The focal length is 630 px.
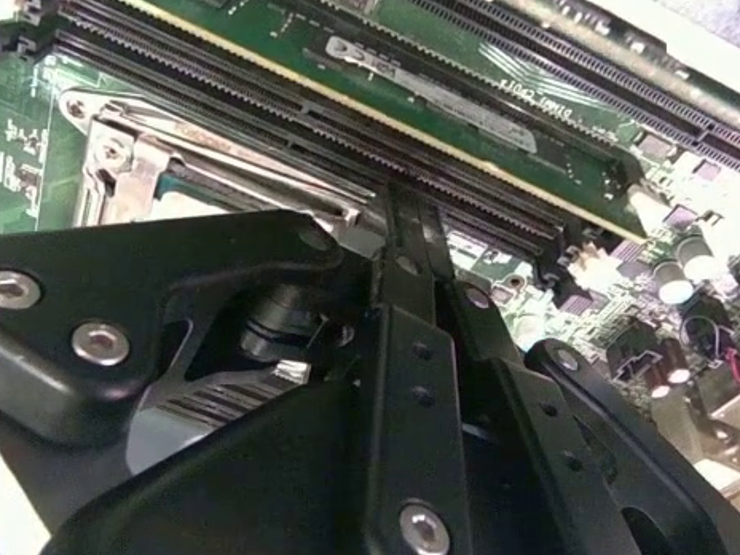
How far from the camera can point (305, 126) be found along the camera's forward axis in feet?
0.515

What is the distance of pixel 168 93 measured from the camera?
15.1 centimetres

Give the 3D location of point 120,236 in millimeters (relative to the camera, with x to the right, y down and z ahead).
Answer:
(-35, -6, 87)

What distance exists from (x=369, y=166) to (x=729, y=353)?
0.105 m

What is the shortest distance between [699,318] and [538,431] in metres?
0.108

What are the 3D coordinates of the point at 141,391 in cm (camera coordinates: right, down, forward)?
(-2.5, 1.3, 6.9)

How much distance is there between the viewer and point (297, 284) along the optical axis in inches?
4.21

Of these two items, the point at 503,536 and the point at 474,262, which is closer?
the point at 503,536

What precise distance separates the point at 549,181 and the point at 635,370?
85 millimetres

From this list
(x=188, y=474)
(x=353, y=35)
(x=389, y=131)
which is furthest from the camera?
(x=389, y=131)

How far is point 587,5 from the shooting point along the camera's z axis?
0.066 metres

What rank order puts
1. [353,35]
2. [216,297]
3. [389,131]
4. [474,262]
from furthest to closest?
1. [474,262]
2. [389,131]
3. [353,35]
4. [216,297]

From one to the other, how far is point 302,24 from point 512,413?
0.087 metres

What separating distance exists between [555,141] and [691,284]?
0.189ft

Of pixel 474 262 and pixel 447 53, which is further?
pixel 474 262

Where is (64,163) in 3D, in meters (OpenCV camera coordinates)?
(-0.085, -0.032, 0.173)

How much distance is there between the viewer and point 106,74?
0.501 feet

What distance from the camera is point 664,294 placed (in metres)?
0.167

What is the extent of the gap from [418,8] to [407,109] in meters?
0.028

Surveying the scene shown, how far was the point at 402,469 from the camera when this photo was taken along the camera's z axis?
0.069m

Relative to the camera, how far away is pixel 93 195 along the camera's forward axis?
6.71 inches

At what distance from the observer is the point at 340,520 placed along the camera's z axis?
68 millimetres
